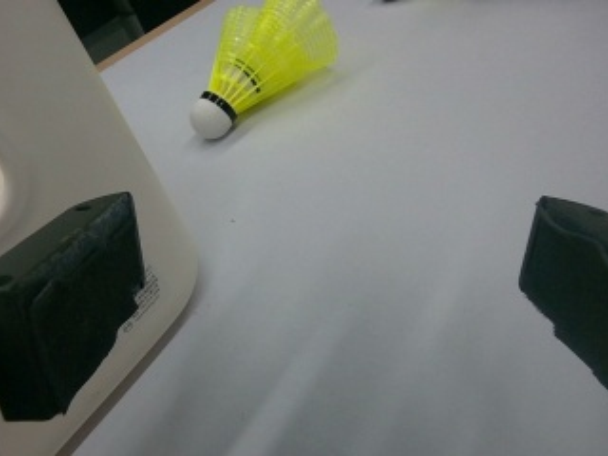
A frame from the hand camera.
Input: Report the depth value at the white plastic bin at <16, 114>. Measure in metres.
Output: 0.100 m
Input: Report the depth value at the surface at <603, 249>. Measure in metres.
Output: 0.068 m
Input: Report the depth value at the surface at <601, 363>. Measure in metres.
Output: 0.071 m
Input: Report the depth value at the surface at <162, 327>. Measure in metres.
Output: 0.161 m
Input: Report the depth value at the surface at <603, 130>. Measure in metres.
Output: 0.194 m
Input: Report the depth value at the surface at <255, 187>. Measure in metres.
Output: 0.227 m
